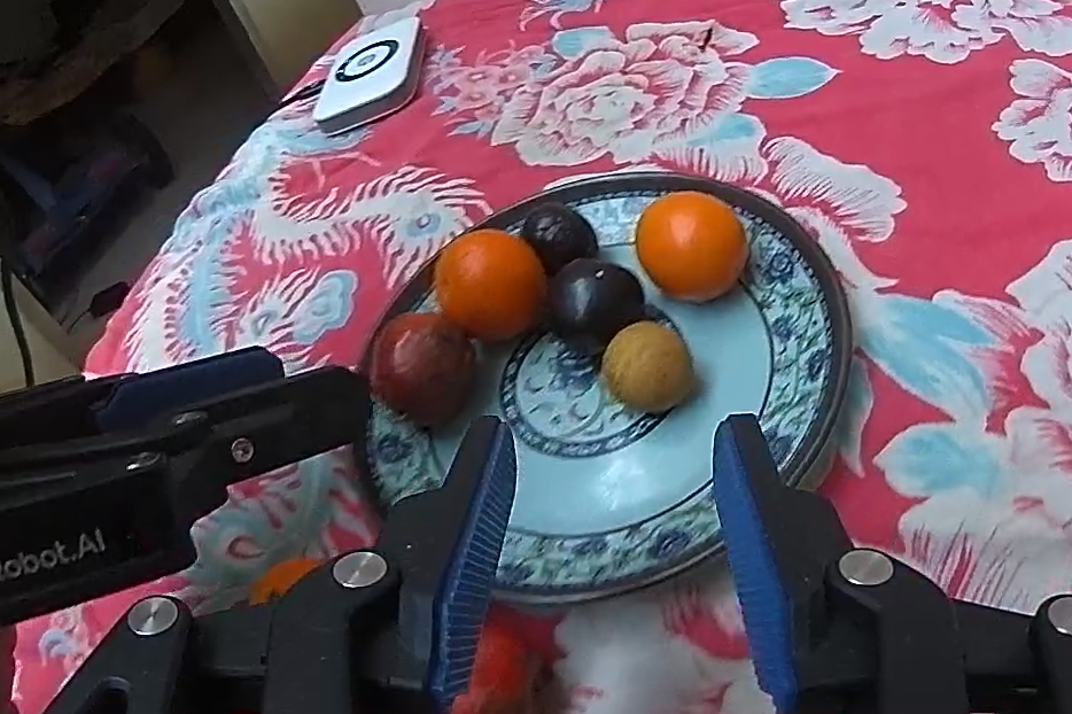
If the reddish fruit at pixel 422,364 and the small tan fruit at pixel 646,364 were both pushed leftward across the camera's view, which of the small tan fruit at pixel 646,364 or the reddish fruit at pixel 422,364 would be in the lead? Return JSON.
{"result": "the reddish fruit"}

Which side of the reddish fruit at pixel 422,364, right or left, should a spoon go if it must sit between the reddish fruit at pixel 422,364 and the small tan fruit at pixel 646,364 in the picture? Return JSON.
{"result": "right"}

